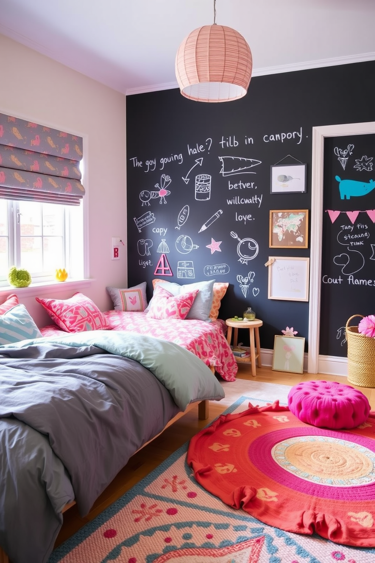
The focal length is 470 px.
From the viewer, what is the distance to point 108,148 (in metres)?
4.81

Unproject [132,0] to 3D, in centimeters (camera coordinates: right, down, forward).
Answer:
(-36, -187, 314)

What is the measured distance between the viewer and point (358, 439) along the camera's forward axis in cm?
293

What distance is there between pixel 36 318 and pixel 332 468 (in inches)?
101

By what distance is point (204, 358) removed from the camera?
152 inches

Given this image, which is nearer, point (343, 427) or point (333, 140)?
point (343, 427)

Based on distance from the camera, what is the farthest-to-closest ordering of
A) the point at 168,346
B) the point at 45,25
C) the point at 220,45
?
the point at 45,25, the point at 168,346, the point at 220,45

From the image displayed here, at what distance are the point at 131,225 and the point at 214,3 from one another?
8.67ft

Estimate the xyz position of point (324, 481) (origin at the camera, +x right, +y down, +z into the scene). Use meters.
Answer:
(0.71, 1.03, 2.43)

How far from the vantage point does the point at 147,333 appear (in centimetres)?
396

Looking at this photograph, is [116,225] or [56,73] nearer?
[56,73]

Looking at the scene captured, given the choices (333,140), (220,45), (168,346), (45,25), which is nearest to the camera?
(220,45)

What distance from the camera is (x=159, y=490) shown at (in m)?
2.34

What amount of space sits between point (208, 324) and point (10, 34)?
9.22 feet

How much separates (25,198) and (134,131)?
69.3 inches

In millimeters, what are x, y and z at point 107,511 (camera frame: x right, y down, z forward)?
(-368, 1053, 2154)

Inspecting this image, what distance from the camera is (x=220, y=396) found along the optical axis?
3100 mm

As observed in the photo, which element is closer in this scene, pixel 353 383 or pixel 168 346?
pixel 168 346

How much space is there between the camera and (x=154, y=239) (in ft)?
16.6

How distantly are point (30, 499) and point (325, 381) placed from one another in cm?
227

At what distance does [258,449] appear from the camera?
9.09 feet

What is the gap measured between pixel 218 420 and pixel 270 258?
190 centimetres

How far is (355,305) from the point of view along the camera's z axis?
168 inches
